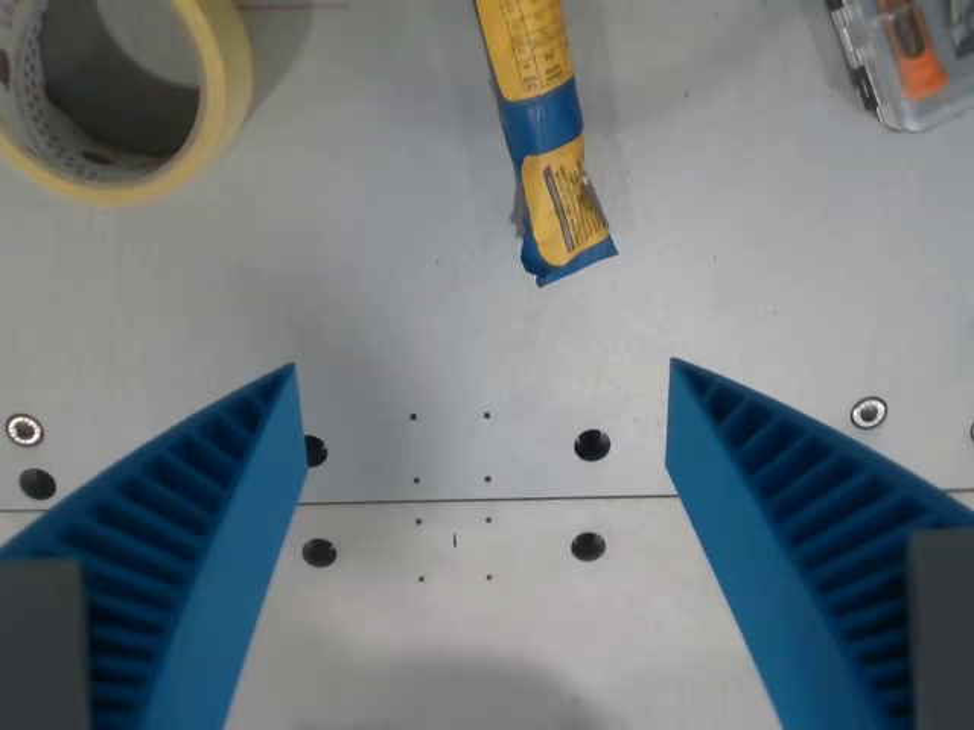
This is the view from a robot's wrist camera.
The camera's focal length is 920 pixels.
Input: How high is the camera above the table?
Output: The camera is at 0.401 m.
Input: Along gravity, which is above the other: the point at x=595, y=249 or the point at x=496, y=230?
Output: It's the point at x=595, y=249.
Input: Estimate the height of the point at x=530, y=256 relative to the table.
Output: Its height is 0.025 m.
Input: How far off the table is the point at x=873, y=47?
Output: It's 0.017 m up.
